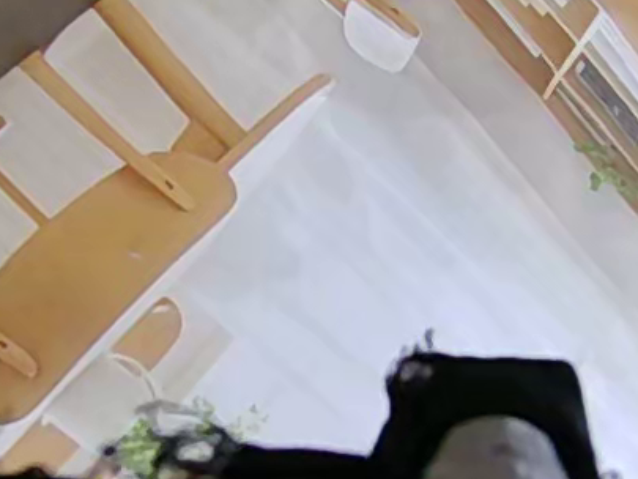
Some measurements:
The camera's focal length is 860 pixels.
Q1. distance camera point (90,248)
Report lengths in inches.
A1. Roughly 16.8 in.

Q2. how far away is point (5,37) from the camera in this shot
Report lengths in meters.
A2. Roughly 0.379 m.

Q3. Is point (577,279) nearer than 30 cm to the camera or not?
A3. No.

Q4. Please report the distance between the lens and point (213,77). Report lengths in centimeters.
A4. Roughly 47.2 cm.

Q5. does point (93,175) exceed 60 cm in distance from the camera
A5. No.

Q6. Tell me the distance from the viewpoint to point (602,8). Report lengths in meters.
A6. Roughly 0.581 m.

